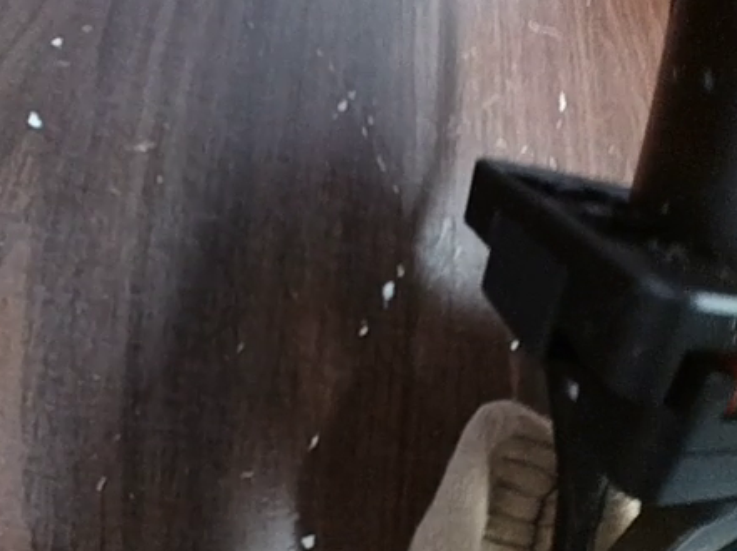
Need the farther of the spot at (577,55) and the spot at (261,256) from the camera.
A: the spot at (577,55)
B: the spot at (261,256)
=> A
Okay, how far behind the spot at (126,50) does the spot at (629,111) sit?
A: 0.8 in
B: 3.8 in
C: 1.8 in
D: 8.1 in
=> B
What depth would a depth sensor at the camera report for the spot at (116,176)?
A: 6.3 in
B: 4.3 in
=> B
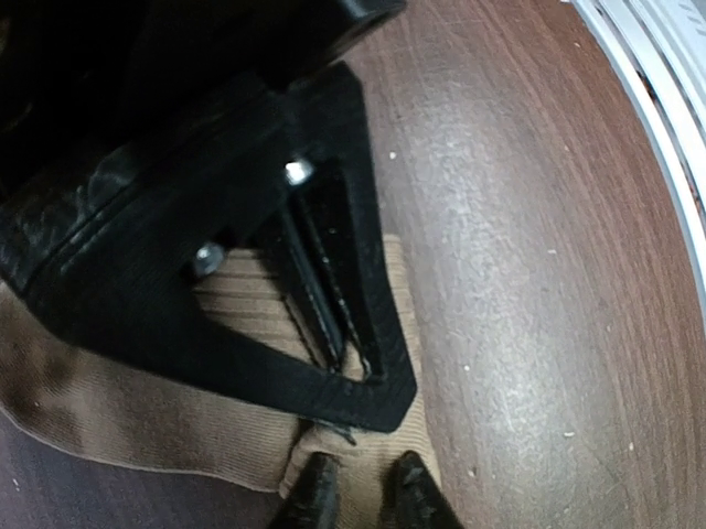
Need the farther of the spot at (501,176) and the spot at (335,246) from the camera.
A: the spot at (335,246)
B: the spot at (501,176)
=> B
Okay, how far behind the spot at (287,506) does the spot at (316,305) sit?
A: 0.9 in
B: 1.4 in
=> A
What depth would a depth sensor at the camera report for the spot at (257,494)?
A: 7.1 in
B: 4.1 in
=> B
